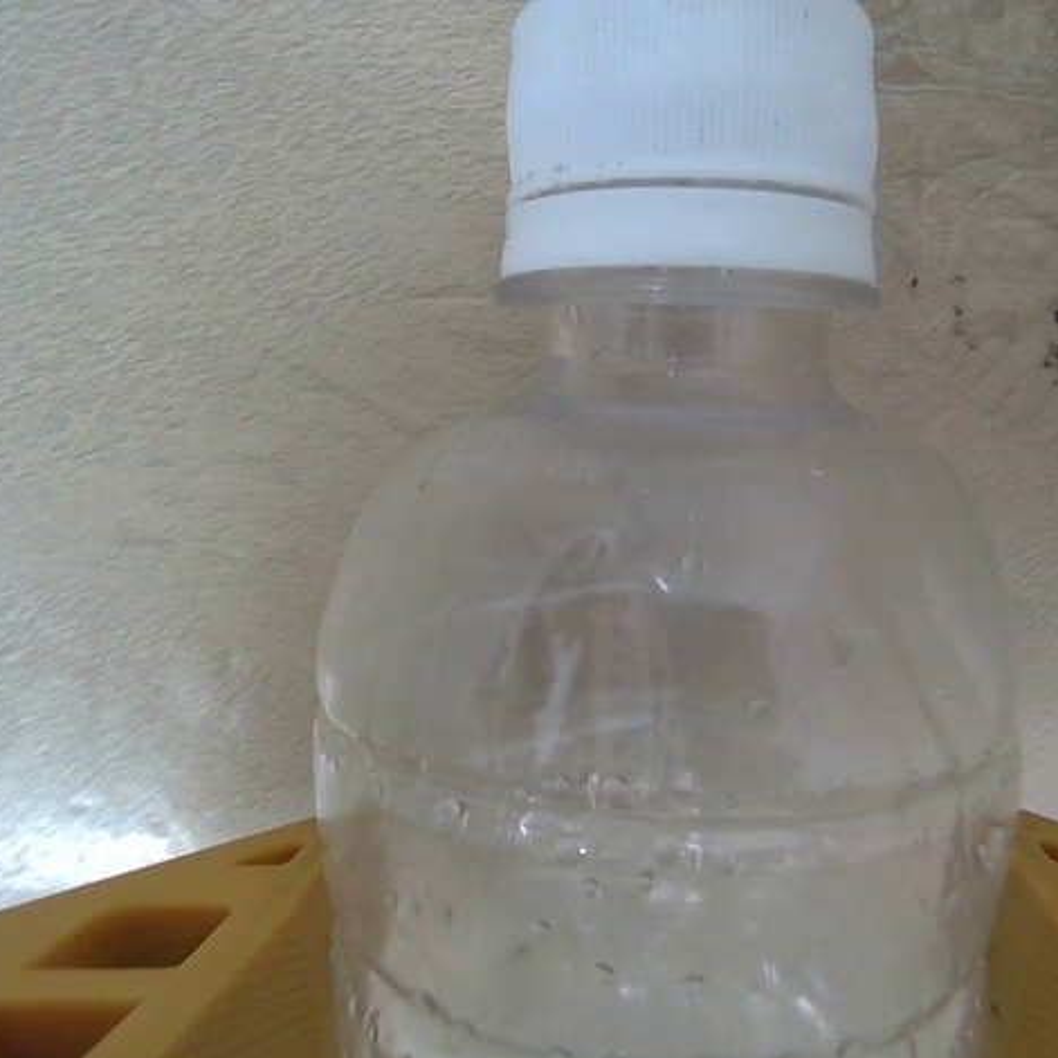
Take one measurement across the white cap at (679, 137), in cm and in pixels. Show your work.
Physical span ≈ 3.2 cm
Edges: (509, 133), (877, 142)
Apparent span = √((877 - 509)² + (142 - 133)²) = 368 px
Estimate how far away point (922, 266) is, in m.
0.118
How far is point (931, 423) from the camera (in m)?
0.123
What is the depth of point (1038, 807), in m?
0.141
